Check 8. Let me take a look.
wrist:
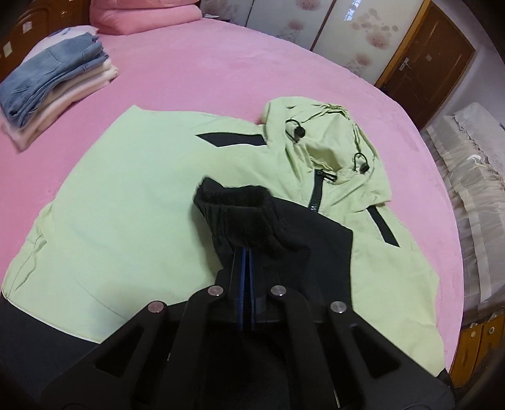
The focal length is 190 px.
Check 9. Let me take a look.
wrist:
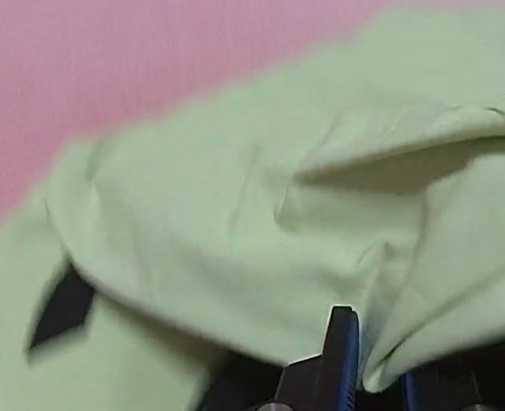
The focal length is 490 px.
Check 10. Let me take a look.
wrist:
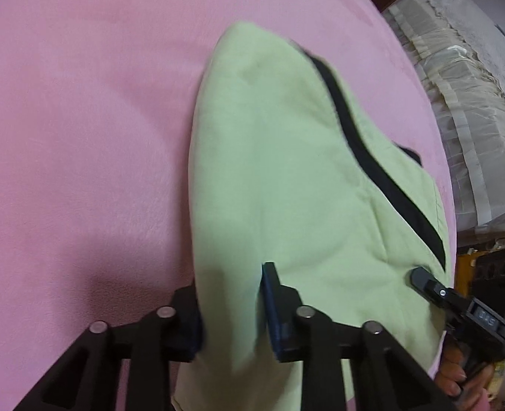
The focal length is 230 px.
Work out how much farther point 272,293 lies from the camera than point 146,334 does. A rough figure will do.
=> About 1 inch further away.
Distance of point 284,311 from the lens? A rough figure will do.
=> It's roughly 3 inches from the lens.
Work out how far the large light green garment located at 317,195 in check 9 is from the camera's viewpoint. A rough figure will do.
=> I'd estimate 6 inches.
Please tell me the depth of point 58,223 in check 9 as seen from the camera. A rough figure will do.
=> I'd say 9 inches.
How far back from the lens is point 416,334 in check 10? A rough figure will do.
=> I'd say 6 inches.
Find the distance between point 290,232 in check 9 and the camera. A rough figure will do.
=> Point 290,232 in check 9 sits about 7 inches away.
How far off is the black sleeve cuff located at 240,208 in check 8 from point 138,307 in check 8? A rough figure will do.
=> About 4 inches apart.
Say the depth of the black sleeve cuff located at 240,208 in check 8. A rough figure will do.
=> I'd say 5 inches.
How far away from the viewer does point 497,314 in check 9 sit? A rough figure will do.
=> The depth is 4 inches.
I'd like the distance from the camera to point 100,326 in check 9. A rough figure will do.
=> 9 inches from the camera.
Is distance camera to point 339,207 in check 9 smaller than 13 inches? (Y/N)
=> Y
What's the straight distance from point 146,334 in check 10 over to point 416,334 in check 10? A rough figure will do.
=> That's roughly 10 inches.
